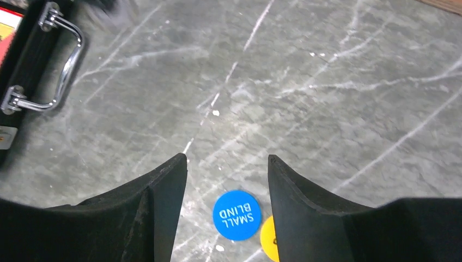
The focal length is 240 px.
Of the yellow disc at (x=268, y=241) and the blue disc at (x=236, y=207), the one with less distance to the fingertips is the blue disc.
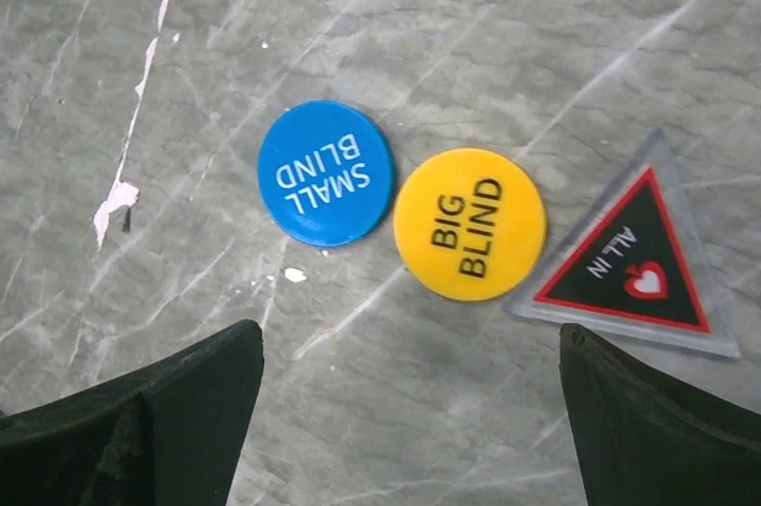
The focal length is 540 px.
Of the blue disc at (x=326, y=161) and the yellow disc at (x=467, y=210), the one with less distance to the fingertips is the yellow disc.
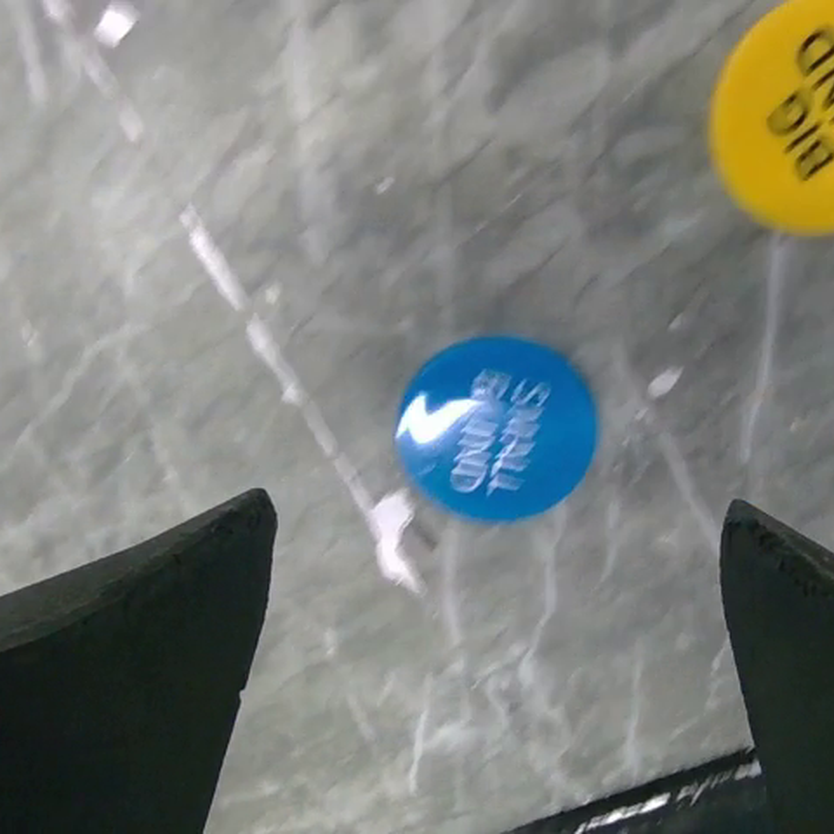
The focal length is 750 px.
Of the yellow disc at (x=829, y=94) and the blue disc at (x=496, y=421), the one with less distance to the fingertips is the blue disc.
